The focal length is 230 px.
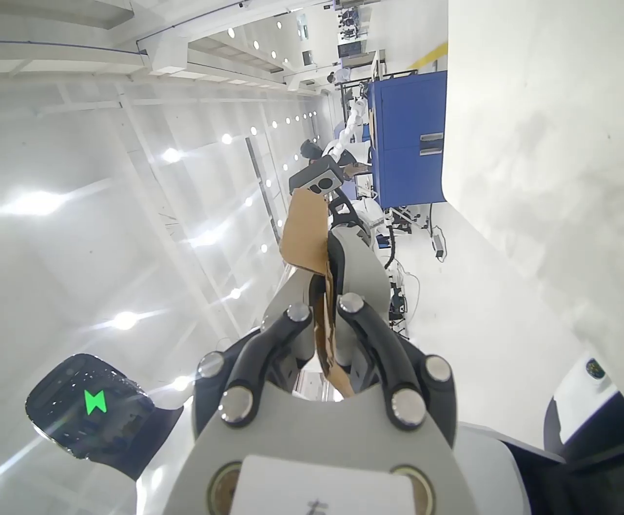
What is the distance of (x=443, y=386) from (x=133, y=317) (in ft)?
14.262

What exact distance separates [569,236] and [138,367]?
4555 millimetres

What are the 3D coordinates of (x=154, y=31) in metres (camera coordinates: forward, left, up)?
(3.192, 2.558, 3.284)

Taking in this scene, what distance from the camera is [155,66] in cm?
341.5

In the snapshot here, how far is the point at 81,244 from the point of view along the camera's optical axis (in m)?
2.759

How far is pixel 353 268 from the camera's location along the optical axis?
0.103 meters

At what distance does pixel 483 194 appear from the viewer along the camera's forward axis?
1.391ft

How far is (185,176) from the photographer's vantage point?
4212mm

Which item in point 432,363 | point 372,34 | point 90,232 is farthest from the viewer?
point 372,34

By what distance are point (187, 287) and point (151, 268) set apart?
28.59 inches

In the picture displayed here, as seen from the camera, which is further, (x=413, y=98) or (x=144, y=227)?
(x=144, y=227)

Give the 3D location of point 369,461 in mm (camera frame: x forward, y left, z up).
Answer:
(50, -11, -47)

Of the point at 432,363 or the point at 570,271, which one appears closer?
the point at 432,363

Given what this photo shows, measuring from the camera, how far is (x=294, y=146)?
7314 millimetres

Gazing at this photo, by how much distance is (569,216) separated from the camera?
242mm

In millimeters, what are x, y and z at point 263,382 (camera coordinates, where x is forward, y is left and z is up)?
(68, 17, -40)

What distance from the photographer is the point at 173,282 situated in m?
3.888

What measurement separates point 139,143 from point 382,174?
411.8 cm

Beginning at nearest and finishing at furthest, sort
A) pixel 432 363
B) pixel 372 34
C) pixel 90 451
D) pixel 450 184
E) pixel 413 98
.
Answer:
pixel 432 363 → pixel 90 451 → pixel 450 184 → pixel 413 98 → pixel 372 34

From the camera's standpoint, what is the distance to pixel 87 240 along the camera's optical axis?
9.288 feet

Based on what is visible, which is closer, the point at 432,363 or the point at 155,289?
the point at 432,363

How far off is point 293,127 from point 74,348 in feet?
23.558

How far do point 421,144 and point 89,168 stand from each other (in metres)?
4.046
